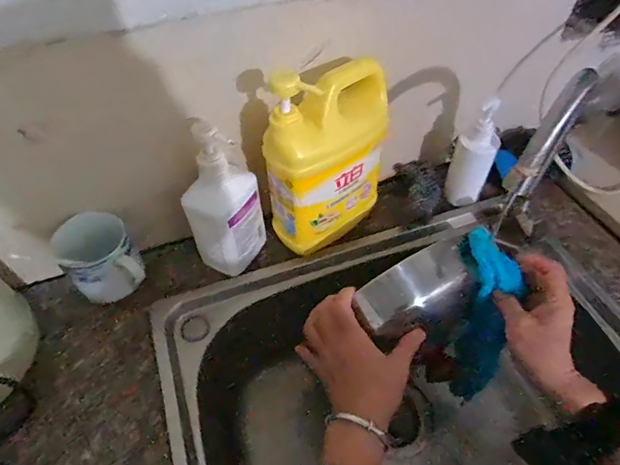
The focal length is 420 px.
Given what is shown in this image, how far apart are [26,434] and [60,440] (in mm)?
38

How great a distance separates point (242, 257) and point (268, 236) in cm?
7.0

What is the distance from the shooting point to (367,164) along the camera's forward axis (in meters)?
0.50

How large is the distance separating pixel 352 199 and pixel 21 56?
0.36 m

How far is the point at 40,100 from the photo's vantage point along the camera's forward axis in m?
0.41

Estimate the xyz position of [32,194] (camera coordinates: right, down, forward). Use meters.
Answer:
(-0.287, -0.040, 0.441)

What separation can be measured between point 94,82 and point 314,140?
0.22m

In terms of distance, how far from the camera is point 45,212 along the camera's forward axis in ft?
1.50

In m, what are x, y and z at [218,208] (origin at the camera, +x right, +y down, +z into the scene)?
(-0.101, -0.027, 0.468)

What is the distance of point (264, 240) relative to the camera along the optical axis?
0.56 m

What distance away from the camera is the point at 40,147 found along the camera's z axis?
0.42m

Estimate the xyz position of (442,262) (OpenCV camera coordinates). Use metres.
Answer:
(0.157, 0.036, 0.496)

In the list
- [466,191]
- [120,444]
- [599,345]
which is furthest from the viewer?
[466,191]

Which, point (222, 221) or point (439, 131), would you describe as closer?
point (222, 221)

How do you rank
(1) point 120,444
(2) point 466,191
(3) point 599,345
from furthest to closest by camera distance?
(2) point 466,191
(3) point 599,345
(1) point 120,444

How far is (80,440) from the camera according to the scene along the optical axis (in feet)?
1.37

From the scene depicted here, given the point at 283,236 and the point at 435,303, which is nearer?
the point at 435,303

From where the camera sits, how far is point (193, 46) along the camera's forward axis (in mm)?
430

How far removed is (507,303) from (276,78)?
12.68 inches

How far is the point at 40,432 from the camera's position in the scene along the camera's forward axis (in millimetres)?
424

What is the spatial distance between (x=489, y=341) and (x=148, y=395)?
364mm

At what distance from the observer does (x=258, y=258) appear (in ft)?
1.88

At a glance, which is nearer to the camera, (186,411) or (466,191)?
(186,411)
